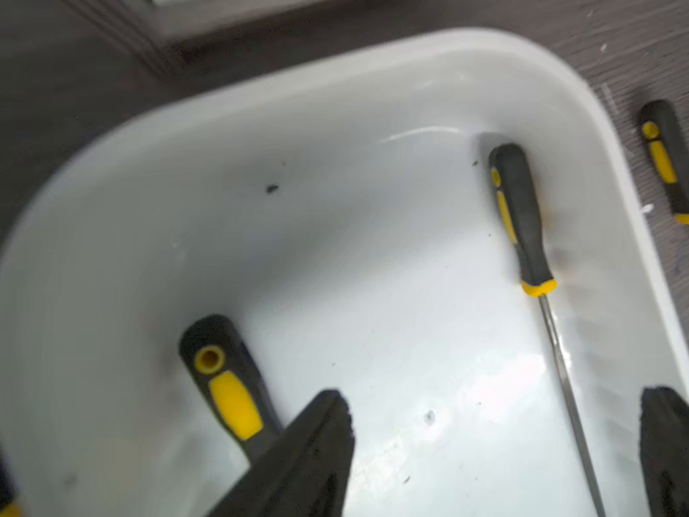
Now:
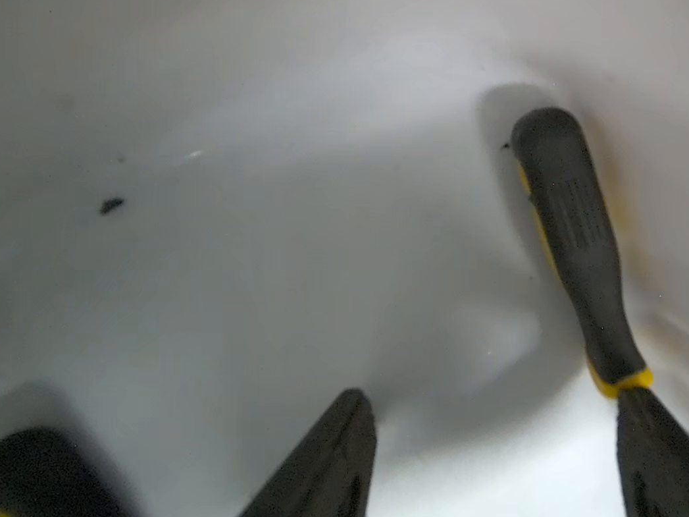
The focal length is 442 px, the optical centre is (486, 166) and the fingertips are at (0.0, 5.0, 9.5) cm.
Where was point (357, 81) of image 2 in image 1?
[410, 134]
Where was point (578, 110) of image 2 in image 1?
[522, 144]
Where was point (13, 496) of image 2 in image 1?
[221, 340]
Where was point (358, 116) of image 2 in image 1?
[409, 149]
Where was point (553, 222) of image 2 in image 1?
[510, 200]
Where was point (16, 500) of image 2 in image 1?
[222, 342]
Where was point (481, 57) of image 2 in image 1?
[474, 121]
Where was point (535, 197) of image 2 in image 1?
[502, 187]
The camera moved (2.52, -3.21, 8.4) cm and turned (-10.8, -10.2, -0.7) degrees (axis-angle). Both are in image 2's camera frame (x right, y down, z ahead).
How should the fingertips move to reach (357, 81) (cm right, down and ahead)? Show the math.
Match in image 1: (410, 134)
Lens distortion: small
With the camera's turn undone = (410, 134) rotated by (10.8, 10.2, 0.7) degrees = (489, 48)
Parallax in x = 489 − 357 = 132 px
Pixels from centre = 489 − 486 = 3 px
Depth = (focal length × move right − pixels from centre × move ahead) / parallax = (442 × 2.52 − 3 × 8.4) / 132 = (1113.84 − 25.2) / 132 = 1088.64 / 132 = 8.2 cm
Right of the camera = (x − centre x) × depth / focal length = (357 − 486) × 8.2 / 442 = -2.4 cm
Down from the camera = (y − centre y) × depth / focal length = (81 − 166) × 8.2 / 442 = -1.6 cm
From the fingertips = (right, down, depth) − fingertips = (-2.4, -1.6, 8.2) − (0.0, 5.0, 9.5) = (-2.4, -6.6, -1.3) cm
Would the fingertips close on that exact spot? no
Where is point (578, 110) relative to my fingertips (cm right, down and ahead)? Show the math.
Match in image 1: (522, 144)
Lens distortion: small
With the camera's turn undone = (522, 144) rotated by (10.8, 10.2, 0.7) degrees = (607, 57)
Parallax in y = 57 − 110 = -53 px
Pixels from centre = 57 − 166 = -109 px
Depth = (focal length × move down − pixels from centre × move ahead) / parallax = (442 × (-3.21) − (-109) × 8.4) / (-53) = (-1418.82 − (-915.6)) / (-53) = -503.22 / (-53) = 9.5 cm
Right of the camera = (x − centre x) × depth / focal length = (578 − 486) × 9.5 / 442 = 2.0 cm
Down from the camera = (y − centre y) × depth / focal length = (110 − 166) × 9.5 / 442 = -1.2 cm
From the fingertips = (right, down, depth) − fingertips = (2.0, -1.2, 9.5) − (0.0, 5.0, 9.5) = (2.0, -6.2, 0.0) cm
Would the fingertips close on that exact spot? no
